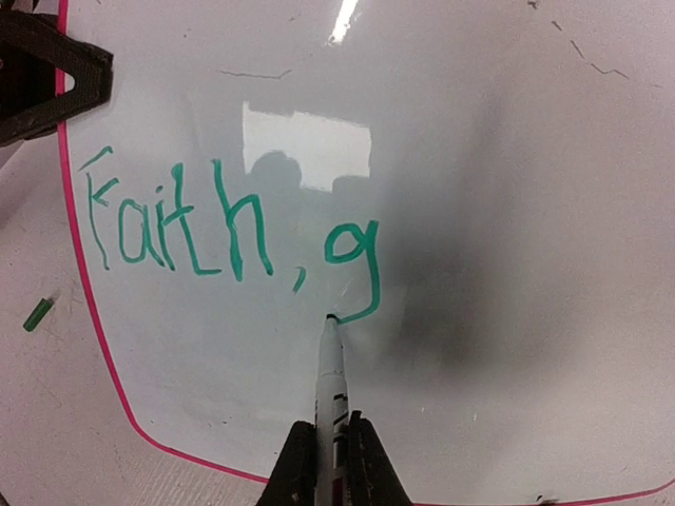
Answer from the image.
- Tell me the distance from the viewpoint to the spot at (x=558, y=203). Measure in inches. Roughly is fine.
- I'd say 4 in.
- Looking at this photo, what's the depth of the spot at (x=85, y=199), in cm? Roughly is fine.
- Its depth is about 14 cm.
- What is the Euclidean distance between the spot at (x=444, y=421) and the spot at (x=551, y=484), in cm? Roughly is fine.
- Approximately 10 cm.
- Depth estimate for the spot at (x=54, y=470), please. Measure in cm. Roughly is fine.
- The depth is 22 cm.
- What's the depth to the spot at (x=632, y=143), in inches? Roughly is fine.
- Its depth is about 4 in.
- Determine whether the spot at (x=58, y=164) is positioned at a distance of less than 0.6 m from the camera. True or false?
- True.
